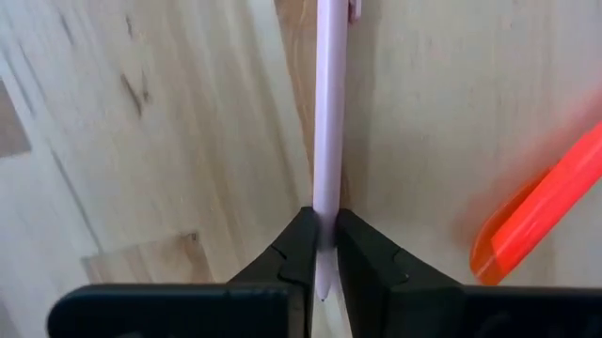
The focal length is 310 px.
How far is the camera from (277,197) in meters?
0.11

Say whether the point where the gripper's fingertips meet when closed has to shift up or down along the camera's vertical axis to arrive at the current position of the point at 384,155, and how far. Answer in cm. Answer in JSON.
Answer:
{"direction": "up", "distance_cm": 2.5}

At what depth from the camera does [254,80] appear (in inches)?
3.84

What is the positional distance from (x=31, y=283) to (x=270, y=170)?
0.10 m

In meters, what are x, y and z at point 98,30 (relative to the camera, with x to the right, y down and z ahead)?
(-0.062, -0.043, 0.091)

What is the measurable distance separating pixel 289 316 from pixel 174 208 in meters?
0.08

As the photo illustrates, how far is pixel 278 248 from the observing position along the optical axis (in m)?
0.07

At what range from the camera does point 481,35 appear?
98 millimetres

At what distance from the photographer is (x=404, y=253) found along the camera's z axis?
7.2 centimetres

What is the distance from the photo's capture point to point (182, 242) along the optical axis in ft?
0.36

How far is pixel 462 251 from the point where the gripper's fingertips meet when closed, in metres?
0.05

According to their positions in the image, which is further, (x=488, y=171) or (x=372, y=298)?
(x=488, y=171)

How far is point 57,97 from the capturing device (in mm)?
95

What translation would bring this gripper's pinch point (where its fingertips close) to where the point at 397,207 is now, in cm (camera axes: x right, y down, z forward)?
(2.4, -0.6, 0.1)

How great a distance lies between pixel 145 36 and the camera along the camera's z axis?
0.09 meters

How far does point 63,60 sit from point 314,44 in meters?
0.08

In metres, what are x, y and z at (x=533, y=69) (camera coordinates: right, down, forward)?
(0.078, -0.034, 0.102)

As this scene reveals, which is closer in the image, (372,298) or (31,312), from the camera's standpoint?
(372,298)

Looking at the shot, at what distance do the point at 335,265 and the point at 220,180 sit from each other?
0.05 metres

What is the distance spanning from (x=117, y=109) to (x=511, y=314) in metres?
0.11

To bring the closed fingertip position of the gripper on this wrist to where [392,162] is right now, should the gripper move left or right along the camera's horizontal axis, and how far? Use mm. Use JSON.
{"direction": "right", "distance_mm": 21}

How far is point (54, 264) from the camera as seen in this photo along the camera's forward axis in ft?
0.35

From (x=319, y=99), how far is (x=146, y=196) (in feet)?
0.22

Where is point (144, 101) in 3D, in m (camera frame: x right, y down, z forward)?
(-0.051, -0.022, 0.097)
